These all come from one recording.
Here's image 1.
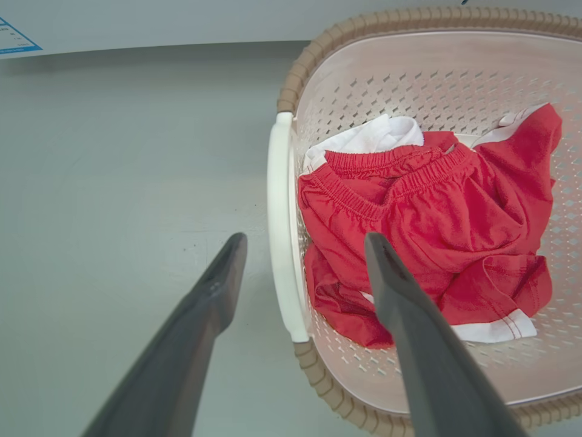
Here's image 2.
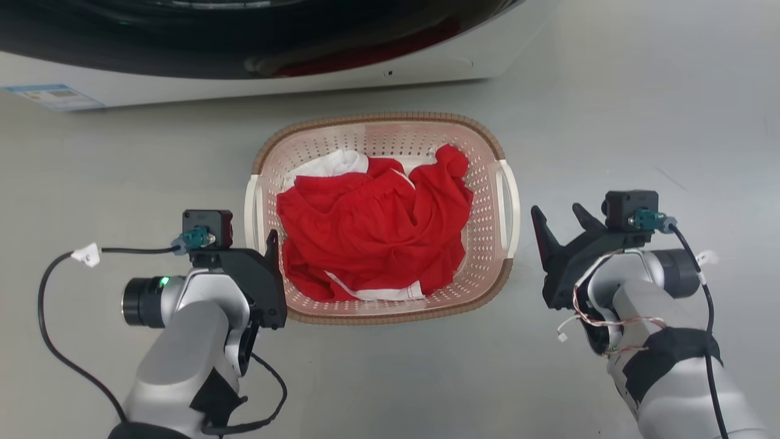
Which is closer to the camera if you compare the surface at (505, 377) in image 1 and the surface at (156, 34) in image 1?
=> surface at (505, 377) in image 1
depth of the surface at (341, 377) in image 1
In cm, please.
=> 16.3
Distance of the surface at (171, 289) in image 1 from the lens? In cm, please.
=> 27.8
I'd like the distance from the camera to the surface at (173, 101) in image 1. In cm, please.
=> 29.2
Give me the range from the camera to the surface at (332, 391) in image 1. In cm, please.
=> 14.2
